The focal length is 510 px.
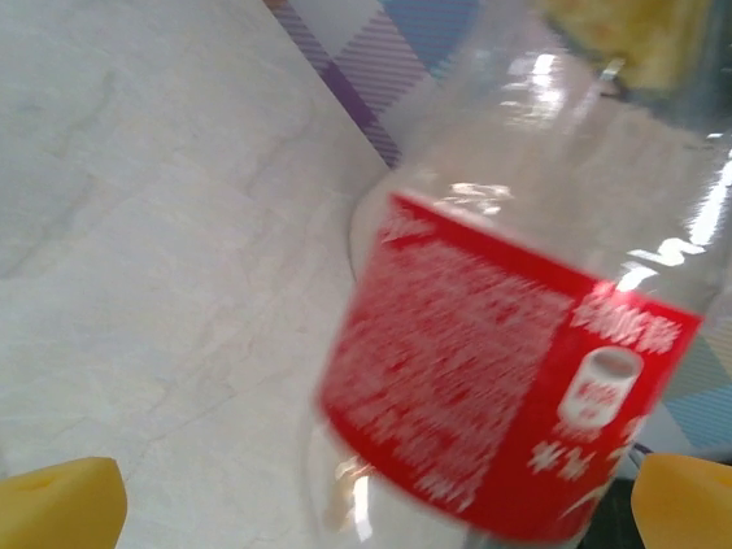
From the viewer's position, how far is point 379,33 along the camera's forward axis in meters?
0.594

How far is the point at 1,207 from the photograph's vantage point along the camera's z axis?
284mm

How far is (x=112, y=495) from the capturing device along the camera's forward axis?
3.49 inches

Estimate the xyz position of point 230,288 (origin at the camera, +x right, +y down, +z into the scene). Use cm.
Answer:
(-9.6, 1.0, 36.4)

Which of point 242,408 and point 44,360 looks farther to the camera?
point 242,408

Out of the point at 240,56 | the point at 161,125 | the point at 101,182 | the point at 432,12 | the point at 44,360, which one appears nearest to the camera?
the point at 44,360

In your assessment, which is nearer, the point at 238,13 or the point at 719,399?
the point at 238,13

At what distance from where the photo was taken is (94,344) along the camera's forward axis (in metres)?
0.285

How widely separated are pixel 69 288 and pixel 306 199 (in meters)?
0.222

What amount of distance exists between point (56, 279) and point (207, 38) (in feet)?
0.925

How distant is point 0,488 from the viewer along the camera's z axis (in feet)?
0.247

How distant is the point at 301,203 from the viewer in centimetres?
45.7

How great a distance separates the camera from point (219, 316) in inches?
13.73

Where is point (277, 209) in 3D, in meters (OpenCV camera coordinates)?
(-0.075, -0.054, 0.432)

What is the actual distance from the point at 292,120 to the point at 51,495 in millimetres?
465

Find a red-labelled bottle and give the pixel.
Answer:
(486,382)

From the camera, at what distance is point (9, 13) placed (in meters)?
0.340

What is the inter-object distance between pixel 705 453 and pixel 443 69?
1.934 ft
